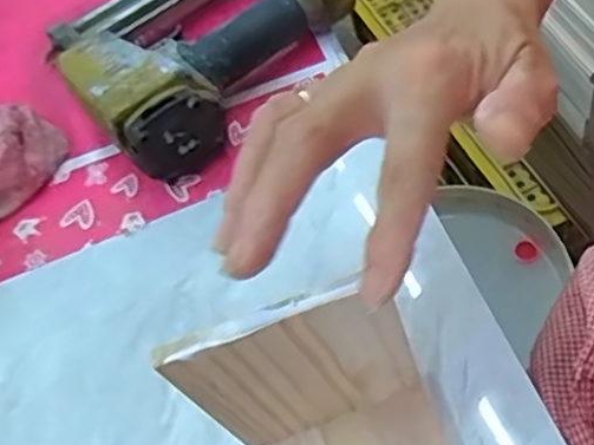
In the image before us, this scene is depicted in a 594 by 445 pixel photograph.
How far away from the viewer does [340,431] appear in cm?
34.4

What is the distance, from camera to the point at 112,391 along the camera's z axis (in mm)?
402

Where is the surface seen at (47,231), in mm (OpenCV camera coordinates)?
(-150, 7, 498)

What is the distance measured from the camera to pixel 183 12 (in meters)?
0.569

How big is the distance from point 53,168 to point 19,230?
4.7 centimetres

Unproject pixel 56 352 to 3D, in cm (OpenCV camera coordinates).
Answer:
(-12.5, 7.2, 42.5)

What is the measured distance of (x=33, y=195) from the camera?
1.673 ft

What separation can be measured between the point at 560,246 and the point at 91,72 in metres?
0.531

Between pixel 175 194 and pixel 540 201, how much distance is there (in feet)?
1.676

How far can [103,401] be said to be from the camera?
40.0 cm

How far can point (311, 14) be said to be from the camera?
497mm

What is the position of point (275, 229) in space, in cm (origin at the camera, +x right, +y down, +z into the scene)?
(-0.5, 0.2, 24.3)

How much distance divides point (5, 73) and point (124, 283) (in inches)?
9.58

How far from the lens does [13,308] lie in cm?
45.0

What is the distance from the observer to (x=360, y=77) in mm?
261

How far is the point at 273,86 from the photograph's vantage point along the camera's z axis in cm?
51.2

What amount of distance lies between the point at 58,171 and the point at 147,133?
0.108m
